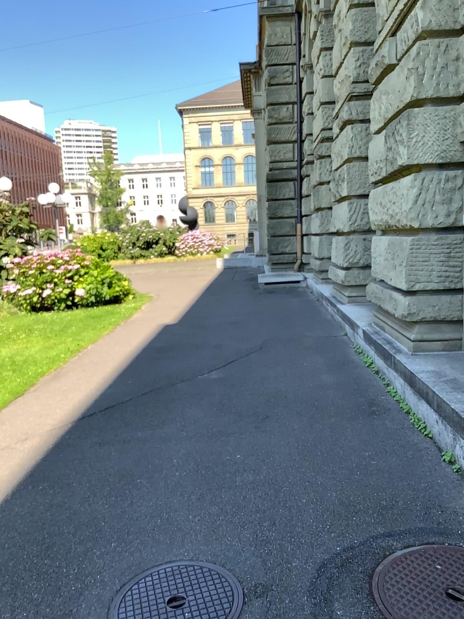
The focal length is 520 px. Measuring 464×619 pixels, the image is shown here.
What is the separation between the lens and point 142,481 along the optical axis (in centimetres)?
318

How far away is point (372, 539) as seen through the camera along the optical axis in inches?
96.3

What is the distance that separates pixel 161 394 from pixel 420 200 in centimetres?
284

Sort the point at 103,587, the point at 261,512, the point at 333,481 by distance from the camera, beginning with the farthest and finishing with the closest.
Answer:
the point at 333,481 > the point at 261,512 > the point at 103,587

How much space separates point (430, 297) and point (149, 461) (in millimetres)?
2603

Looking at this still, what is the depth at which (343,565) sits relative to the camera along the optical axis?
89.0 inches

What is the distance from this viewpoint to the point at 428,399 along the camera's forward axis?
3674 mm

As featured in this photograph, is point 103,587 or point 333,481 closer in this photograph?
point 103,587

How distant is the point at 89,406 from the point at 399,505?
2.89m

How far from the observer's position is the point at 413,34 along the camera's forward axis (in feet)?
14.4

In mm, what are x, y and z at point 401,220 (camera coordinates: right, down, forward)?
(1511, -733, 4602)

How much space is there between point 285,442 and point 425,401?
1051 millimetres

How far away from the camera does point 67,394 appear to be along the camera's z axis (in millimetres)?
4941

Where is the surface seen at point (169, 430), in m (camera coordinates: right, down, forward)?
(-0.47, 0.98, 3.97)

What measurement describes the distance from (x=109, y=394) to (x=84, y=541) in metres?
2.41

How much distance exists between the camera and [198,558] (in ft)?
7.92

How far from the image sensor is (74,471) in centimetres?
335

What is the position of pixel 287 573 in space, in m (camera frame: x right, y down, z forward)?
(0.25, 1.17, 2.25)

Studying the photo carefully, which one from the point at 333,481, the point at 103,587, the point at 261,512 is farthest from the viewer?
the point at 333,481

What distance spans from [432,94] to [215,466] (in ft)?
11.0

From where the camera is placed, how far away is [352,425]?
384 centimetres
